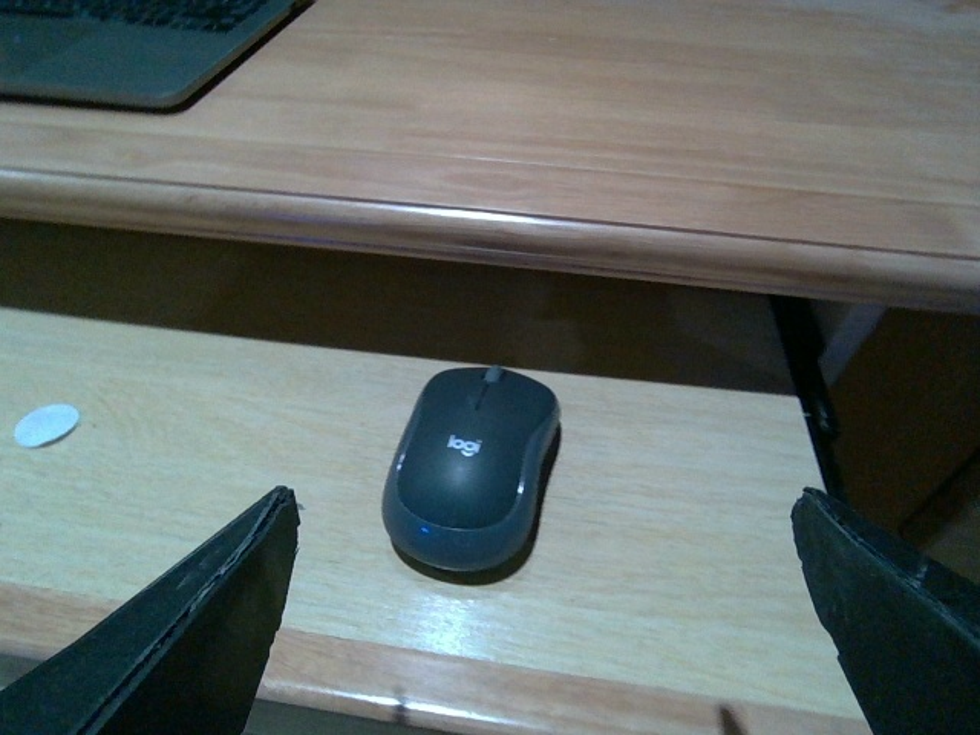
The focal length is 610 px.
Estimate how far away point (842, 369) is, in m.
0.291
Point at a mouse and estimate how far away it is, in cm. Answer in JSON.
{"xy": [464, 475], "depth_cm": 20.6}
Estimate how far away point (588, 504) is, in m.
0.239
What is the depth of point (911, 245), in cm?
23.2
